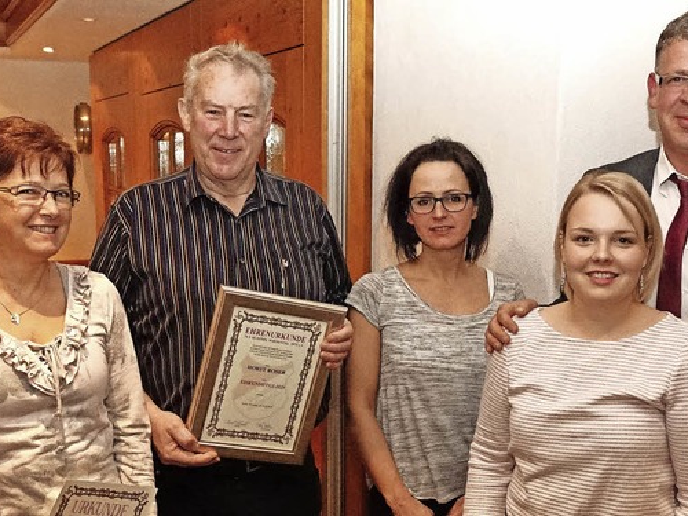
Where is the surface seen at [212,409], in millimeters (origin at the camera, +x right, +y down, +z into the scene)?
(-262, 302, 1756)

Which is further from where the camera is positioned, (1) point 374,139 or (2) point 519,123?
(1) point 374,139

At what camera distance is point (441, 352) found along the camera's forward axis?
1.78m

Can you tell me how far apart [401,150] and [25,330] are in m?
1.34

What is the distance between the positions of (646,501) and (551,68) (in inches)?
39.4

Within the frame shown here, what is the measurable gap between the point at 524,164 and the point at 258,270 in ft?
2.33

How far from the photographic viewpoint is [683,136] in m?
1.77

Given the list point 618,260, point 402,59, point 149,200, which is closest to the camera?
point 618,260

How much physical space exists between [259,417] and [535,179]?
0.86 metres

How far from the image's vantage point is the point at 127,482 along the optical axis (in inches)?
64.4

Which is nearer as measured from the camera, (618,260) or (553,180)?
(618,260)

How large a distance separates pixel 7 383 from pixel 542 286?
1228 mm

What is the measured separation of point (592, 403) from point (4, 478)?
0.99 metres

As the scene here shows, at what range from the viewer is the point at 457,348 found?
1.78 meters

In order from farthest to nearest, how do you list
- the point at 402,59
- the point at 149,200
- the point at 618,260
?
the point at 402,59
the point at 149,200
the point at 618,260

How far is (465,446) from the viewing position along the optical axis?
1.81 m

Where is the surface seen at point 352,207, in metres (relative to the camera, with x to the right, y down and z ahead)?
(0.03, -0.16, 2.72)

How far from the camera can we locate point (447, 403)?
1.78 meters

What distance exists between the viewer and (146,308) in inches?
72.0

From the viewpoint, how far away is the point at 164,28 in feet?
15.7

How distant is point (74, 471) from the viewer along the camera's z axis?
154cm

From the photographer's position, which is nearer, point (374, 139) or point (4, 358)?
point (4, 358)

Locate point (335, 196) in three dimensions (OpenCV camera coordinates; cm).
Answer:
(-3, -19, 273)
